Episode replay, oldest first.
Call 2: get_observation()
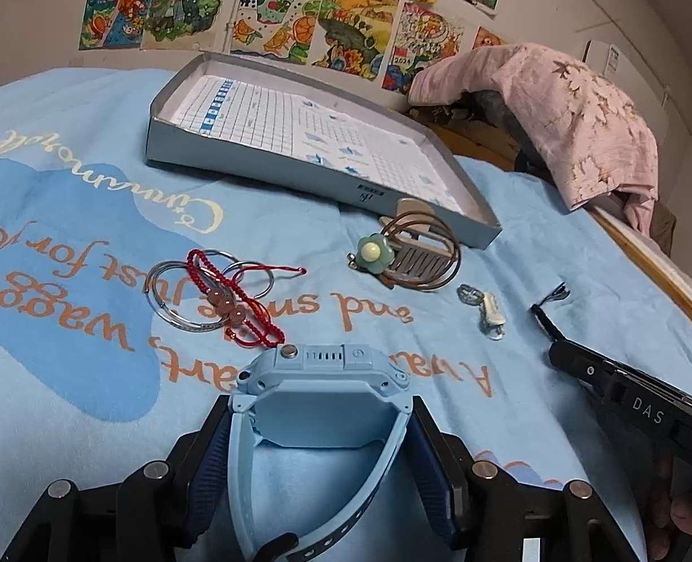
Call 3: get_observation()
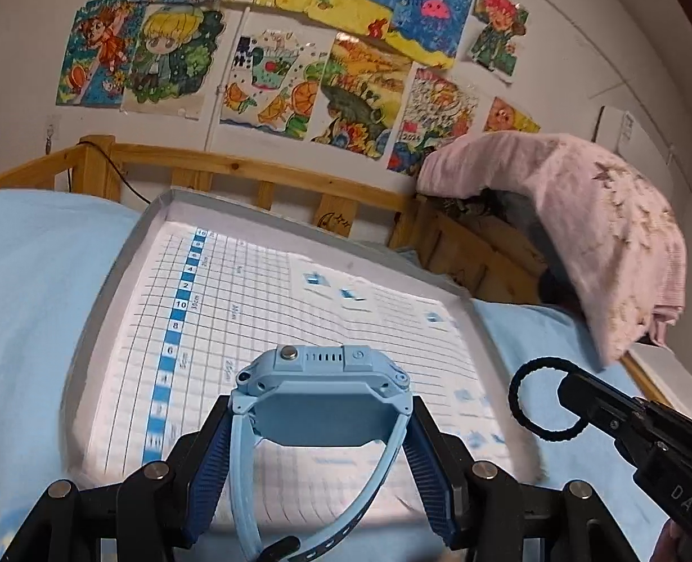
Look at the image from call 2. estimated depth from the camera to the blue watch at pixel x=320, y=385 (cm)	9
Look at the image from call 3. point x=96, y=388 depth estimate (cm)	15
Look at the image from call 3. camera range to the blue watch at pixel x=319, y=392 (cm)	9
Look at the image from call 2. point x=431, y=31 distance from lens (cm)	102
